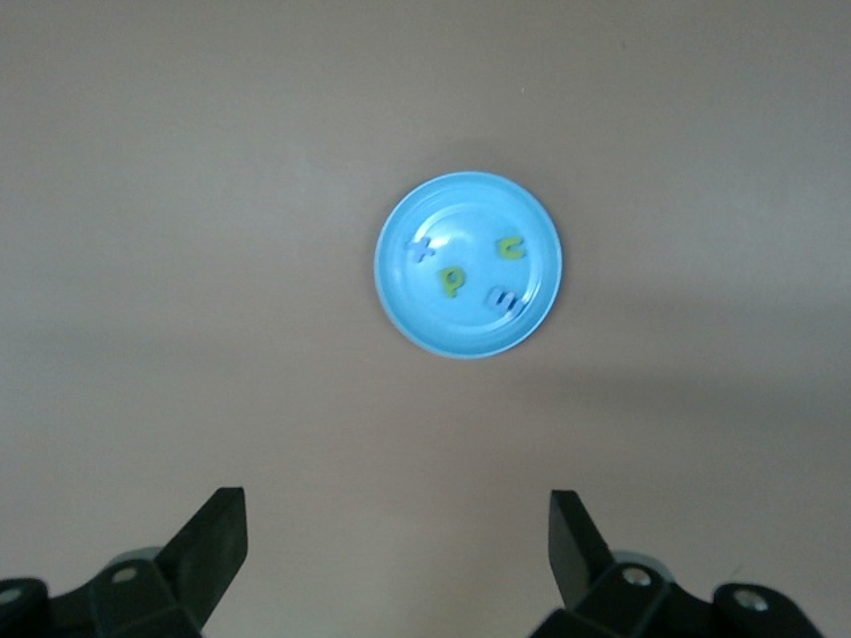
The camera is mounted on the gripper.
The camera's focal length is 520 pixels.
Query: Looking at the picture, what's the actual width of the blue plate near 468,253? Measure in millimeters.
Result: 199 mm.
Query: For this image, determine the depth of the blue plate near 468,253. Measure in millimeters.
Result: 571 mm.
